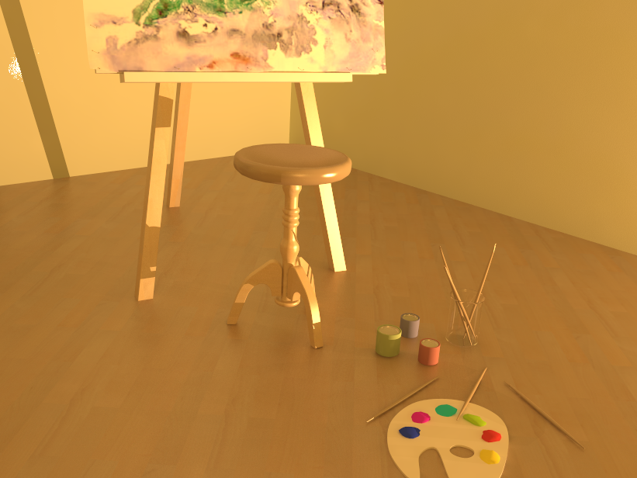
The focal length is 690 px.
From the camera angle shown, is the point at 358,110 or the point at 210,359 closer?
the point at 210,359

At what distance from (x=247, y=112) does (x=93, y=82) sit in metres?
1.02

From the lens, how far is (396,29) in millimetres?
3777

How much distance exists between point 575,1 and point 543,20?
17 centimetres

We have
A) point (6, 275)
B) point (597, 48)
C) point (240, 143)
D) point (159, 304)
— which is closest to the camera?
point (159, 304)

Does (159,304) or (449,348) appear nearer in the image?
(449,348)

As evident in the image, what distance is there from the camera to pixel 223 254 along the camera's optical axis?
2.75 metres

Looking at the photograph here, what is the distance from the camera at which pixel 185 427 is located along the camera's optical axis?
166 cm

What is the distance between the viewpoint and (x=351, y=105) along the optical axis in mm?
4151

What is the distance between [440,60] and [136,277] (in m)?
2.07

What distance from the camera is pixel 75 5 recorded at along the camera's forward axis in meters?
3.47

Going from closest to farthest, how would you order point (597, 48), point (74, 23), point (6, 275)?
point (6, 275)
point (597, 48)
point (74, 23)

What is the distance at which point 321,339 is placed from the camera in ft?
6.79

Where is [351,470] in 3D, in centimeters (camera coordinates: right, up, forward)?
(8, -52, 154)

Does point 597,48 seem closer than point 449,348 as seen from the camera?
No

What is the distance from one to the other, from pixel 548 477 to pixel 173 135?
85.8 inches

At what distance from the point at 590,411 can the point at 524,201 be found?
172 centimetres

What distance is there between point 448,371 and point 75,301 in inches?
48.3

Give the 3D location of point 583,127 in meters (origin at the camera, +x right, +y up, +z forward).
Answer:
(1.20, 0.50, 3.08)

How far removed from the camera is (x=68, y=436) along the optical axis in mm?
1613

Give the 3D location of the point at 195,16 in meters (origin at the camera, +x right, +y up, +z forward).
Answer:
(-0.39, 0.71, 2.21)

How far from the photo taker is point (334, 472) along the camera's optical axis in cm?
153

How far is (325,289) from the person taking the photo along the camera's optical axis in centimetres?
248
